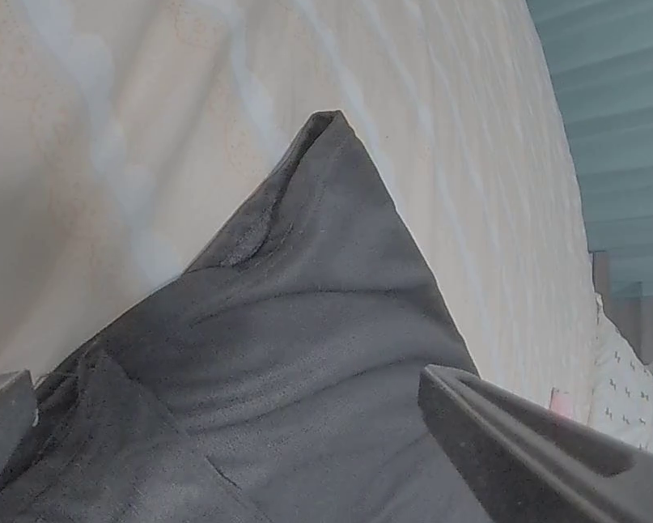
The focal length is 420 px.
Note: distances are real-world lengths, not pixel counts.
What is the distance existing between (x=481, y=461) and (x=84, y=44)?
6.27 inches

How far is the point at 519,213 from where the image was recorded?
550 millimetres

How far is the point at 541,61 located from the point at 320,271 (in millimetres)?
1009

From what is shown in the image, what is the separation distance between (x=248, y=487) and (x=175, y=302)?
88 mm

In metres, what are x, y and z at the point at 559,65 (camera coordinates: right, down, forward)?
(0.822, -0.611, 1.284)

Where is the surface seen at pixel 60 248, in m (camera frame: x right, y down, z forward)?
(-0.080, -0.001, 0.112)

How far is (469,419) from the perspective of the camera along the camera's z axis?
3.39 inches

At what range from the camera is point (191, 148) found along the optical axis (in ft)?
0.489

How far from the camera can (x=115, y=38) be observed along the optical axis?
0.120 m

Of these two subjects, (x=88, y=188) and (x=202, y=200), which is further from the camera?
(x=202, y=200)

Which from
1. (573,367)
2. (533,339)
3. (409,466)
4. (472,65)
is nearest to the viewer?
(409,466)

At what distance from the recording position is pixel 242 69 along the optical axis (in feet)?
0.553

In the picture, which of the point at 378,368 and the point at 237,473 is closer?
the point at 237,473

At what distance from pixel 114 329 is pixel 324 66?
17.4 centimetres

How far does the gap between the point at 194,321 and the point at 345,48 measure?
18.4 centimetres

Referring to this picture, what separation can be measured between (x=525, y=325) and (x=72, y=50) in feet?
1.941

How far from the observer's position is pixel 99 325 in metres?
0.124

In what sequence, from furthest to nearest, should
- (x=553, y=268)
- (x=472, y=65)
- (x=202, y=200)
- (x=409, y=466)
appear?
1. (x=553, y=268)
2. (x=472, y=65)
3. (x=409, y=466)
4. (x=202, y=200)

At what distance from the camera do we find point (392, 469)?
0.270 m

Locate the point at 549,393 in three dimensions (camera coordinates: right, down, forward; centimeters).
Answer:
(39.7, 23.9, 73.4)

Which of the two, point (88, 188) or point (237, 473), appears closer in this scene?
point (88, 188)

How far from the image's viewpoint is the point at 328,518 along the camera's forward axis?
218 mm

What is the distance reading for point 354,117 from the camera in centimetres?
23.9
